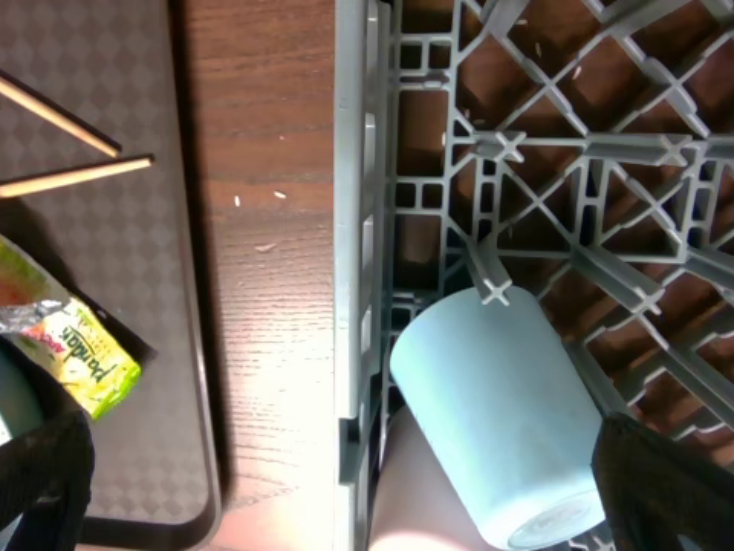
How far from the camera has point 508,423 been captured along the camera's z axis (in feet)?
0.584

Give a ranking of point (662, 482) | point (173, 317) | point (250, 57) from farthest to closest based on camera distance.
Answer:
1. point (173, 317)
2. point (250, 57)
3. point (662, 482)

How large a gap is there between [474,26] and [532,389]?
168mm

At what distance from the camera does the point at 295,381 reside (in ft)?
1.013

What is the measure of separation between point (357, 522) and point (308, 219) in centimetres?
15.6

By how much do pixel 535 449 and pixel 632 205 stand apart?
0.456 ft

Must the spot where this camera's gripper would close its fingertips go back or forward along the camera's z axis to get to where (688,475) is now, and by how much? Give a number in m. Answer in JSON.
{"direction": "back", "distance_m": 0.023}

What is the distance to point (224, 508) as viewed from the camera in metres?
0.341

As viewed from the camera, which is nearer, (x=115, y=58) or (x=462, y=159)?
(x=462, y=159)

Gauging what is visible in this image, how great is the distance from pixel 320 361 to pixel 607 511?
22.6 cm

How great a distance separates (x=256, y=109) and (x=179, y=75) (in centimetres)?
4.7

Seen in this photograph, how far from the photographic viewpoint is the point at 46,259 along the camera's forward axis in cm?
30.4

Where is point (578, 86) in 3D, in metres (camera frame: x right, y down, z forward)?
(0.103, -0.092, 0.243)

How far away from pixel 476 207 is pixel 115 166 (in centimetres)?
20.5

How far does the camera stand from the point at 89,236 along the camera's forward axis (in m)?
0.296

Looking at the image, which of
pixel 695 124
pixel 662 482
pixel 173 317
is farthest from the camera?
pixel 173 317

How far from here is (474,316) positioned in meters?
0.203

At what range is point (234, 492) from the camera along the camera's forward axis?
1.102 feet

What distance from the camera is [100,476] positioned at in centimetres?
34.4

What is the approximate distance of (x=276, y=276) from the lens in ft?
0.957

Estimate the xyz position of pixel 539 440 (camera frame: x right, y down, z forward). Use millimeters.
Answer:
(59, 56, 172)

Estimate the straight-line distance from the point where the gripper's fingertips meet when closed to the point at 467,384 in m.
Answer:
0.105

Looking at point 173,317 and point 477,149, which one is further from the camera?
point 173,317

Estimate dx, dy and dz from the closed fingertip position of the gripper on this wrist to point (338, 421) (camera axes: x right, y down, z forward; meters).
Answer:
(-0.008, 0.024, 0.103)

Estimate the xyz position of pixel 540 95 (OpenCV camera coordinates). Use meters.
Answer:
(0.079, -0.082, 0.228)

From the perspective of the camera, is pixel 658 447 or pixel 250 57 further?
pixel 250 57

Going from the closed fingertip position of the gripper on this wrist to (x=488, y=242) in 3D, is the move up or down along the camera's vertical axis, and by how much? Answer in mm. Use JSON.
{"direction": "up", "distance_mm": 51}
